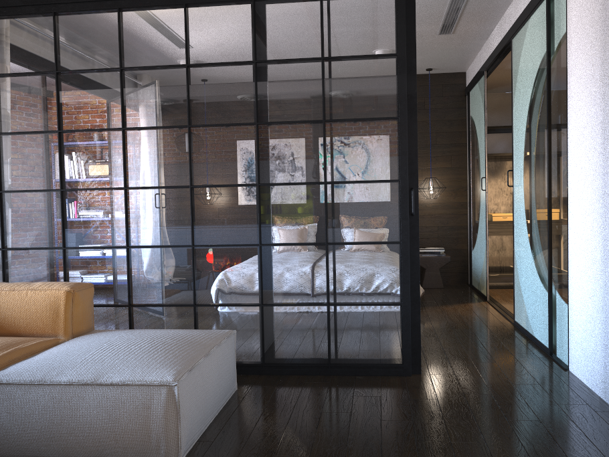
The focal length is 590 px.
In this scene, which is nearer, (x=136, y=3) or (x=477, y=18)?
(x=136, y=3)

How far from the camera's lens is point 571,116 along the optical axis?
3518 mm

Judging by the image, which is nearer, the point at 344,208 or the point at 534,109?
the point at 344,208

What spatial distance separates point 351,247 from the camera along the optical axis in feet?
11.9

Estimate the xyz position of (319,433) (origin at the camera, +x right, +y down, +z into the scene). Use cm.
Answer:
(7, 94, 272)

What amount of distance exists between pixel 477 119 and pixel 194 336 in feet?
15.6

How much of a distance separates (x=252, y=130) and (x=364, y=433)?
1.92 m

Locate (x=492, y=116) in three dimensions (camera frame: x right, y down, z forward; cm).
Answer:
(240, -144, 756)

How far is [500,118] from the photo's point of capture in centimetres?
755

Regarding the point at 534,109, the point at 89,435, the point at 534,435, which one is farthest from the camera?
the point at 534,109

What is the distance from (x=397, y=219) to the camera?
3585 millimetres

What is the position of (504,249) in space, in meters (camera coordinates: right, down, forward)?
(2.57, 0.27, 7.59)

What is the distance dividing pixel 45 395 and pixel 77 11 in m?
2.47

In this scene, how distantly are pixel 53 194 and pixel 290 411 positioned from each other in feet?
6.89

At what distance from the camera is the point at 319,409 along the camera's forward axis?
3.06m

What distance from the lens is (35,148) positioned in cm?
385

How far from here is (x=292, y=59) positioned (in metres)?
3.61

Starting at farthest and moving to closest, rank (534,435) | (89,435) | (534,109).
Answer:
(534,109) → (534,435) → (89,435)

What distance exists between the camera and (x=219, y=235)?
12.2 ft

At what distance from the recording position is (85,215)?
3828 millimetres

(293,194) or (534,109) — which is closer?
(293,194)

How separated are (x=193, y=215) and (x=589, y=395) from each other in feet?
8.19

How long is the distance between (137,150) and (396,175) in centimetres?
163
